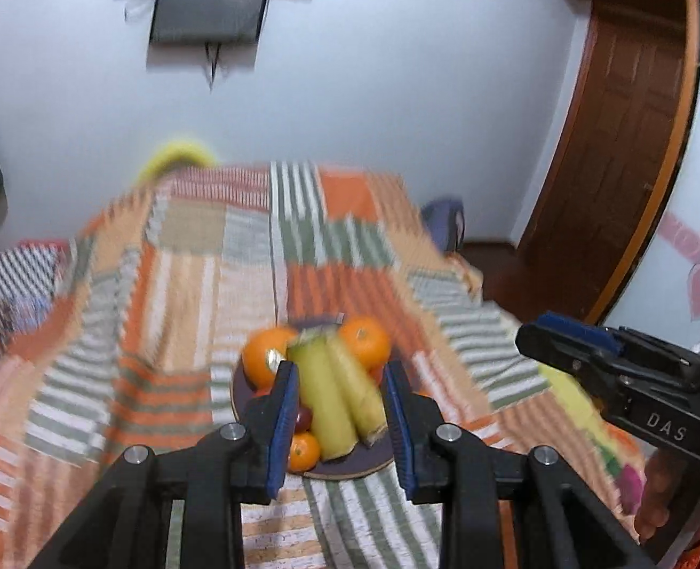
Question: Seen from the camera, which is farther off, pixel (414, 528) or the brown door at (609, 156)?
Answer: The brown door at (609, 156)

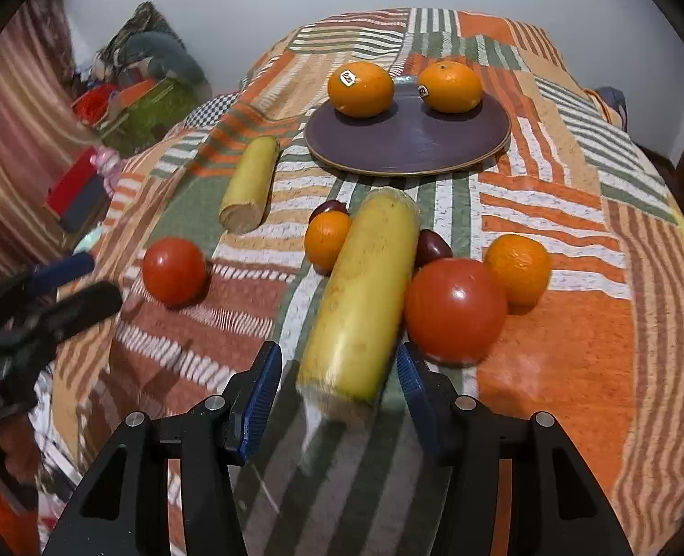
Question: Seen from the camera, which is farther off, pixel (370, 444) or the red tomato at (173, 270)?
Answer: The red tomato at (173, 270)

